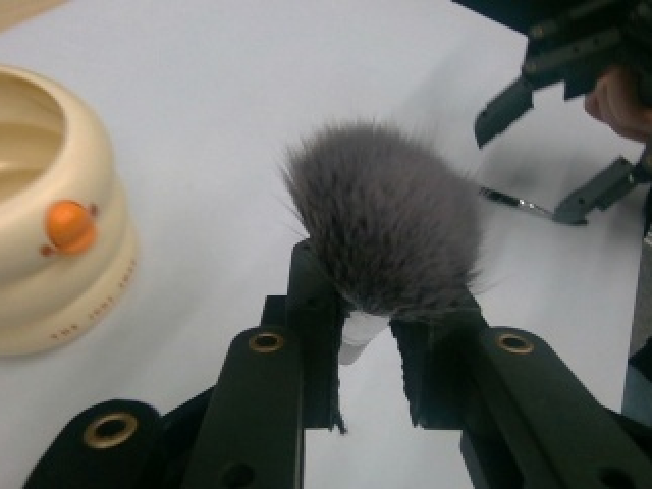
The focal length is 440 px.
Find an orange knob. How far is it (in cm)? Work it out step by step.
Position in the image: (70, 227)
Edges: (47, 232), (92, 221)
Span in the image = sqrt((92 - 47)**2 + (232 - 221)**2) = 46 px
Physical span ~ 1.6 cm
Depth = focal length * physical span / span in the image = 440 * 1.6 / 46 = 15.3 cm
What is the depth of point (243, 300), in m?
0.25
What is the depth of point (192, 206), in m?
0.28
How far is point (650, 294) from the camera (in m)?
1.18
